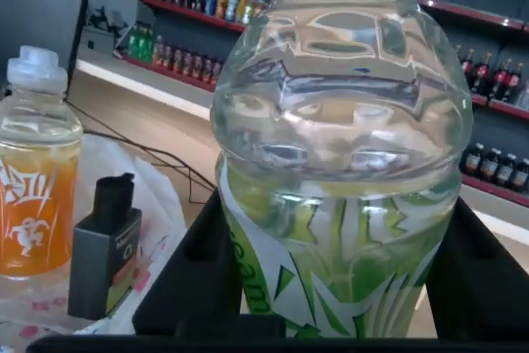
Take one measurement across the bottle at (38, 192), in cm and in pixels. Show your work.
Physical size: about 21.3 cm
Edges: (38, 48), (38, 274)
Size in pixels = 274 - 48 = 226 px
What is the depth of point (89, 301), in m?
0.295
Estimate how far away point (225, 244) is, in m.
0.085
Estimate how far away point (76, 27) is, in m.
0.539
